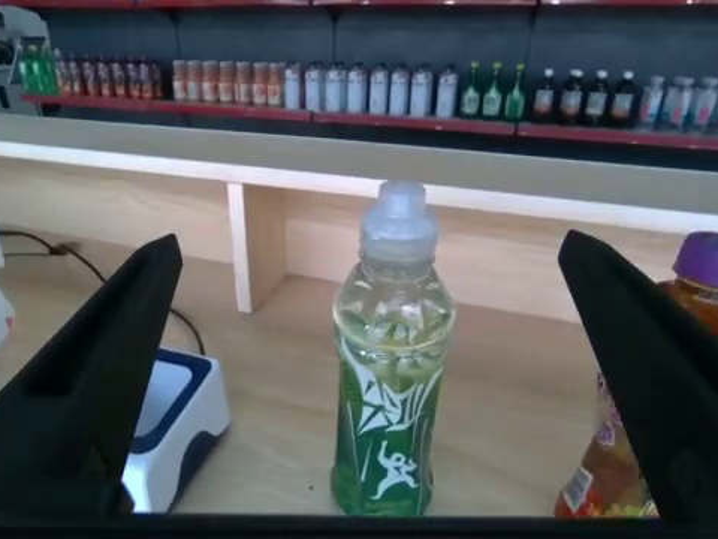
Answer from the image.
Estimate the distance between the camera and the spot at pixel (409, 134). (in metres)
I'd say 1.89 m.
Give a pixel on a green-labelled bottle, and its distance along the optical axis in metres. (Use 'absent' if it's out of view.)
(394, 360), 0.24 m
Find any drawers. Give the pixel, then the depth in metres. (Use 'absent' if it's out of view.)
absent
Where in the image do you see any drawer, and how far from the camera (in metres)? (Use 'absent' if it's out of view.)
absent
